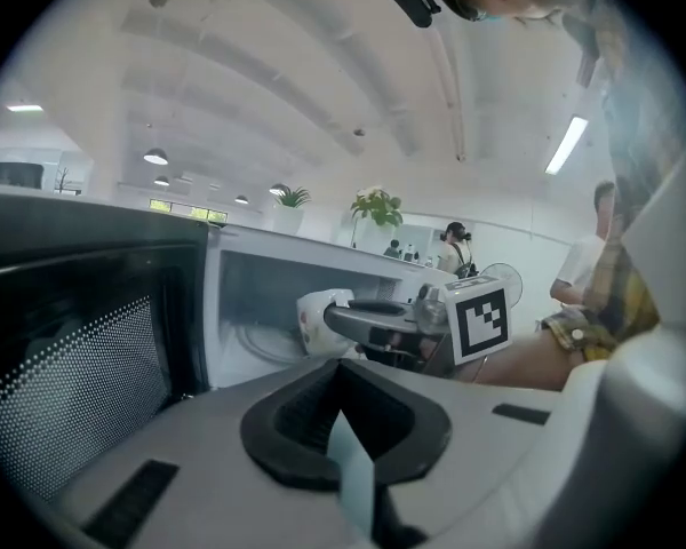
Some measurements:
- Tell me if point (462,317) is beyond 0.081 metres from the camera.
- Yes.
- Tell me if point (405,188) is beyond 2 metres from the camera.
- Yes.
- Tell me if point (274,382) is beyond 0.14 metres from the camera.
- No.
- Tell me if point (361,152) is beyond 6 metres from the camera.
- No.
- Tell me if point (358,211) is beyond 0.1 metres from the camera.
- Yes.
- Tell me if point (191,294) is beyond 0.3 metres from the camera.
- No.
